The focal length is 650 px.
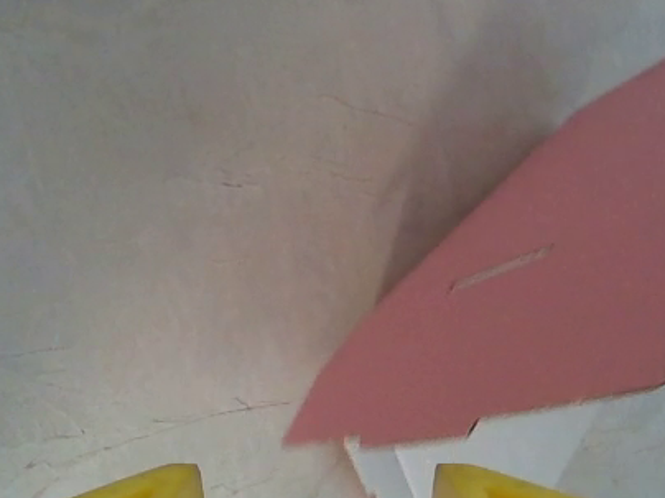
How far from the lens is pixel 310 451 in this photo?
0.250m

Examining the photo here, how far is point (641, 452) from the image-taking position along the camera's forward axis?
46.3 centimetres

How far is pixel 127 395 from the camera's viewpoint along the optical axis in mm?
199

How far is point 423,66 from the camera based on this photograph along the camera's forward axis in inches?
12.25

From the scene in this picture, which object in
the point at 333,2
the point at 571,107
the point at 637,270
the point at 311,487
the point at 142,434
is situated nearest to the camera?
the point at 637,270

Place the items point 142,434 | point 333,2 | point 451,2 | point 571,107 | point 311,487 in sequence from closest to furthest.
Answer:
1. point 142,434
2. point 311,487
3. point 333,2
4. point 451,2
5. point 571,107

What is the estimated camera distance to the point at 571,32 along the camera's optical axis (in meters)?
0.420

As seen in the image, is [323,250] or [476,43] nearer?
[323,250]

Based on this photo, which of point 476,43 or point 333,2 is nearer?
point 333,2

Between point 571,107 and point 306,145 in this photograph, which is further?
point 571,107

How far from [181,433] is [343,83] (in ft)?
0.505

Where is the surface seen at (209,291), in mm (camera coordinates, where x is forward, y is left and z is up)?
(222, 42, -15)

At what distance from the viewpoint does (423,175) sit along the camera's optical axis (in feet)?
1.007

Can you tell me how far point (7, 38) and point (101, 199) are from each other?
0.171 feet

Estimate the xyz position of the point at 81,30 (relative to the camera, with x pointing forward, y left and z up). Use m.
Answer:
(0.195, 0.077, 0.067)

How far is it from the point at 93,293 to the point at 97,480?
5.7cm

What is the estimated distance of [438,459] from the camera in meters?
0.303

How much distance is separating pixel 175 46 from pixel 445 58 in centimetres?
15.4

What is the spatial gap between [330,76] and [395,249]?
0.080 metres

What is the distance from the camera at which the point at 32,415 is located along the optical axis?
17.9 centimetres

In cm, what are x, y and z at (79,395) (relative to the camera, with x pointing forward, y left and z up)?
(18.9, 7.5, -4.4)

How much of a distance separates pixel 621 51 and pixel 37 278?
44.0cm

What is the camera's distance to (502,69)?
1.181ft
